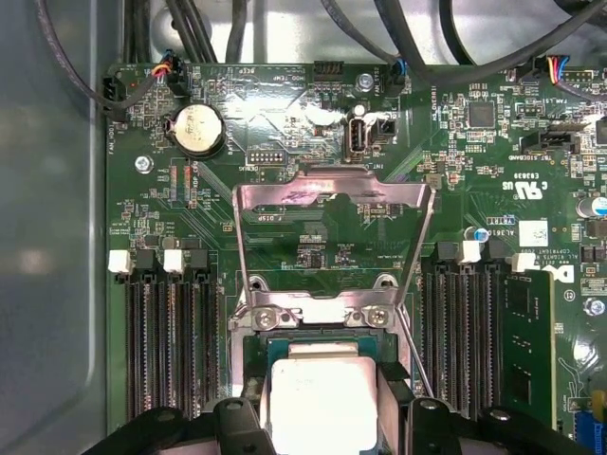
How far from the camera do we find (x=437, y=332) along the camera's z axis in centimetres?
16.1

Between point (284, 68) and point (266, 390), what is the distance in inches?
5.15

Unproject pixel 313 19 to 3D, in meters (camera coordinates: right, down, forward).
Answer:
(0.005, -0.102, 0.178)

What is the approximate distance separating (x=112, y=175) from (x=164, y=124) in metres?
0.032

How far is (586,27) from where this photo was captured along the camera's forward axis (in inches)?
7.13

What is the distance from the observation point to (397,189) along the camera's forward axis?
0.532 feet

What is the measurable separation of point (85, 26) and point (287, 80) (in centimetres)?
8.4

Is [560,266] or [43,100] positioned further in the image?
[560,266]

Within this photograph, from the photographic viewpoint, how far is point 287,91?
163mm

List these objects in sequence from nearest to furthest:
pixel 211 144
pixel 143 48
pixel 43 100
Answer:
pixel 43 100 < pixel 211 144 < pixel 143 48

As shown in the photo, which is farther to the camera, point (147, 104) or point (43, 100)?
point (147, 104)

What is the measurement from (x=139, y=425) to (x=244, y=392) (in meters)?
0.036

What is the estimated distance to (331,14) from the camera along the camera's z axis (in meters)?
0.113

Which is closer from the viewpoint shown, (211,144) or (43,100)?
(43,100)

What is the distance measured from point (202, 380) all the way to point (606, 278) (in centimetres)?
18.4

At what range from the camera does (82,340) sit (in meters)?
0.145

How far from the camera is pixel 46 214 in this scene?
125mm

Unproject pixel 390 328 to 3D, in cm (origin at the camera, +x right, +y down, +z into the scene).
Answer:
(3.7, 4.1, 16.0)

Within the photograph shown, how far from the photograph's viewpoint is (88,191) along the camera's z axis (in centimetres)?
15.1

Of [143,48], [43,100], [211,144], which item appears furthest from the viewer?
[143,48]

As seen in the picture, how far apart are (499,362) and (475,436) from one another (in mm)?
70

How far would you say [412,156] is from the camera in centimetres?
16.5

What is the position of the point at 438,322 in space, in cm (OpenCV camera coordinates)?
(5.8, 3.9, 16.1)
